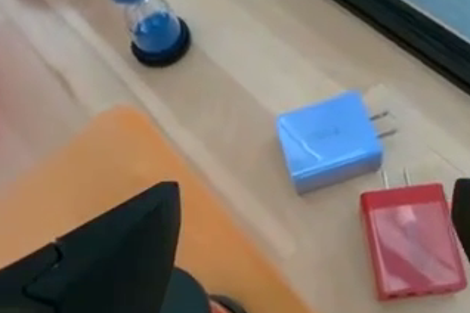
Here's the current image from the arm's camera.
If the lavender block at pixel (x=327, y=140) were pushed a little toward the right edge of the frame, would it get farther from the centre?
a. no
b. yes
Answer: b.
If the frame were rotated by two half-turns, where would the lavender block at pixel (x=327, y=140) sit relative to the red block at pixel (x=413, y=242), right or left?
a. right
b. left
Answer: b.
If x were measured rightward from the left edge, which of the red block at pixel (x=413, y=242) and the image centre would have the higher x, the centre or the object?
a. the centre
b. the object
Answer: b.
